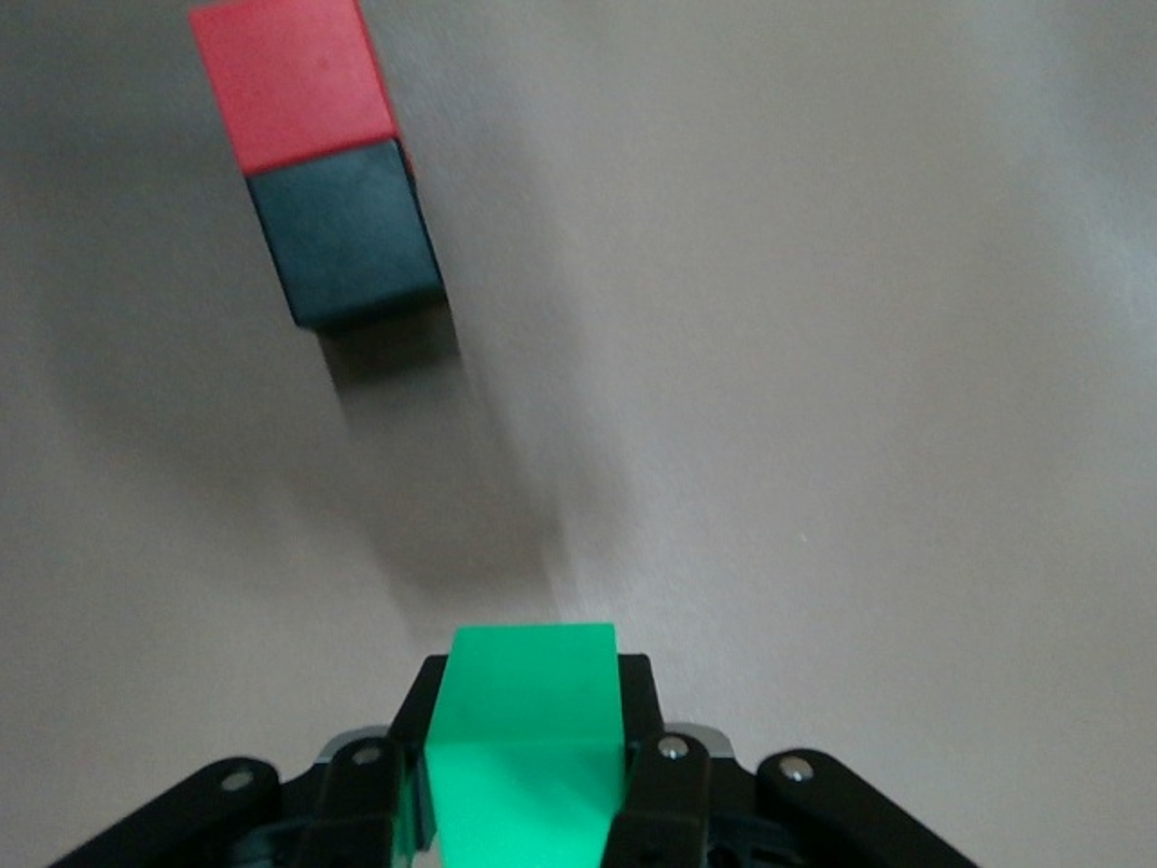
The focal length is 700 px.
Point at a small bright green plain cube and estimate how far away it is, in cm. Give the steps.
Location: (525, 742)
Endpoints: (425, 745), (622, 745)
Size in the image = 622 - 425 = 197 px
Physical size ≈ 3.3 cm
Distance from the camera = focal length × physical size / size in the image = 700 × 3.3 / 197 = 11.7 cm
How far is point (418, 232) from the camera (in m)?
0.152
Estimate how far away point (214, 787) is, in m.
0.105
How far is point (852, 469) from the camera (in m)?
0.213
